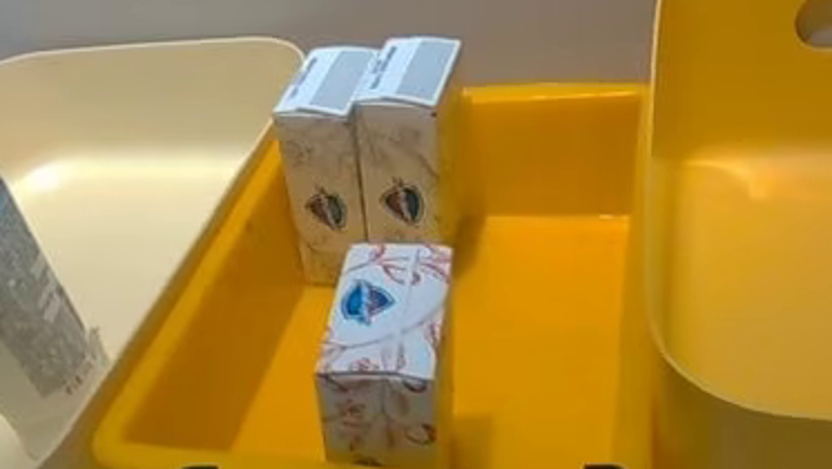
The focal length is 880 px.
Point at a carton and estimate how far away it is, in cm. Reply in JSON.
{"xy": [380, 374], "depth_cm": 24.8}
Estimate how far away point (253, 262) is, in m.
0.385
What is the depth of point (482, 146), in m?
0.434
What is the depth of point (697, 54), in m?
0.421
